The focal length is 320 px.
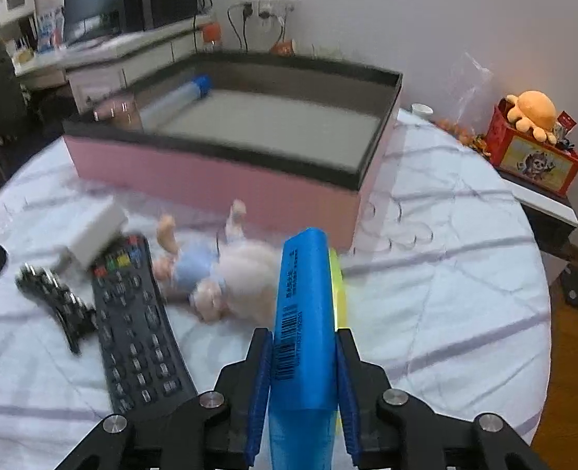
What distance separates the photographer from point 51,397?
126mm

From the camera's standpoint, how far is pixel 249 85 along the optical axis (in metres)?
0.386

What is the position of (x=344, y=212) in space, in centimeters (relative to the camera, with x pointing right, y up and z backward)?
(3.3, 1.3, -18.7)

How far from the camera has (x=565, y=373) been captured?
76.0 centimetres

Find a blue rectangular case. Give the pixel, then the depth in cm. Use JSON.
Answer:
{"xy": [304, 319], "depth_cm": 11.0}

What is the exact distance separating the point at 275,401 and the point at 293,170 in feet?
0.414

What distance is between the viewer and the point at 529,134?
0.755 metres

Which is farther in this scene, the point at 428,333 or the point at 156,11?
the point at 156,11

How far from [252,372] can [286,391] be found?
0.017 metres

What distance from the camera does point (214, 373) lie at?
14.6 centimetres

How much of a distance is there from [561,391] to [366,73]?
1.187 m

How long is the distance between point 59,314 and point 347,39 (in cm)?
118.0

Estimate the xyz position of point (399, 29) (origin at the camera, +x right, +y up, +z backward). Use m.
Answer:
(0.368, 0.715, -0.898)

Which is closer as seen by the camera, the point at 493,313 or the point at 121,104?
the point at 493,313

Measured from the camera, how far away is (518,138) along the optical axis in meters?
0.776

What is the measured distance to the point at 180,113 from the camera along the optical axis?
13.76 inches

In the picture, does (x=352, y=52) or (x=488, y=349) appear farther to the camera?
(x=352, y=52)

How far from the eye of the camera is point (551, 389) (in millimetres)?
728
